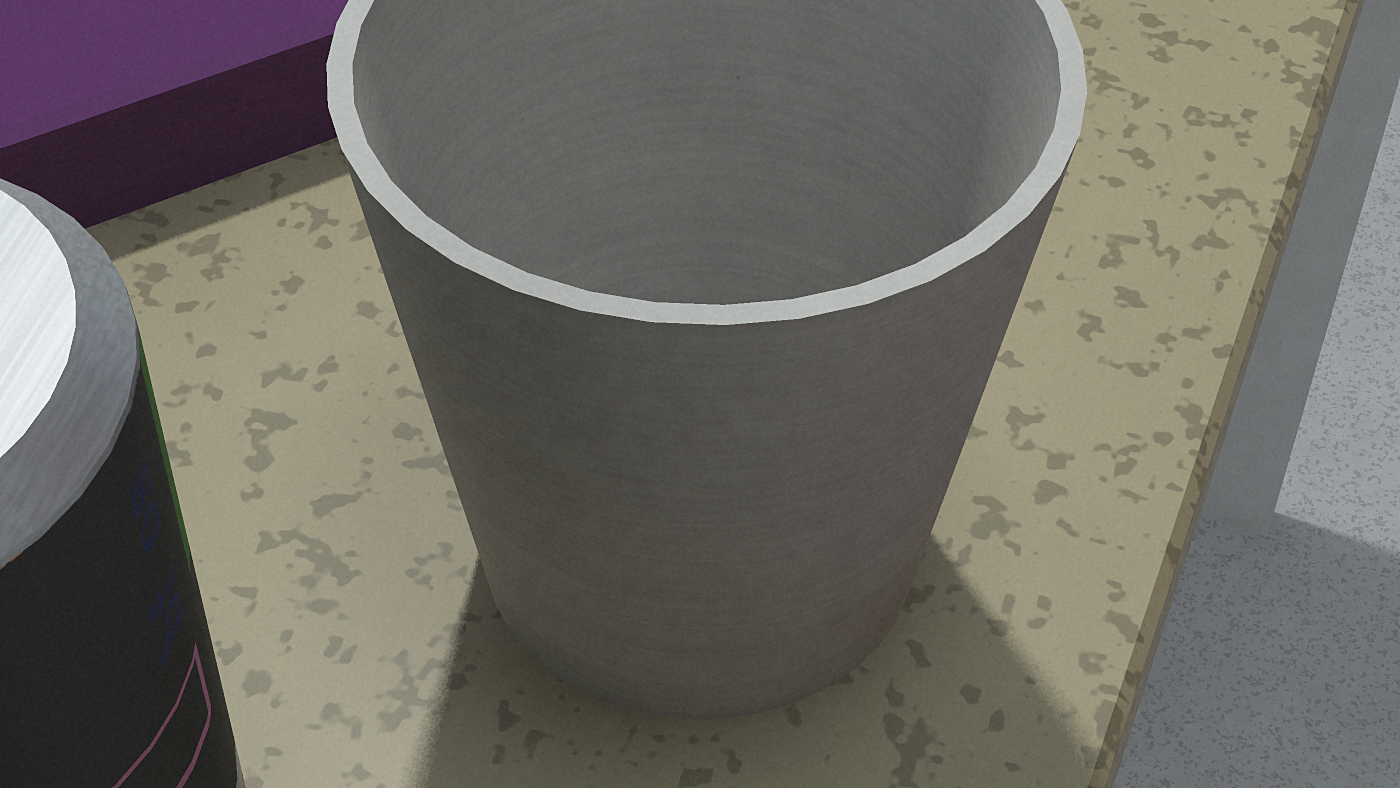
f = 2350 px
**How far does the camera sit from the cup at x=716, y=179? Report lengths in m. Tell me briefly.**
The depth is 0.34 metres.

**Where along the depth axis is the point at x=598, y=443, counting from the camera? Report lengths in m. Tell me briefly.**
I'd estimate 0.27 metres.

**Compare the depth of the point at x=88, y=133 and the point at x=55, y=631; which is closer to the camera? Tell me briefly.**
The point at x=55, y=631, it seems.

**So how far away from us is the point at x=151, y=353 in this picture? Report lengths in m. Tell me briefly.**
Maybe 0.37 metres.

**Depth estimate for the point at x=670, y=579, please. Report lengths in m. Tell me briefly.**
0.29 metres.

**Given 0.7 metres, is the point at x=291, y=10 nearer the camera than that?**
yes

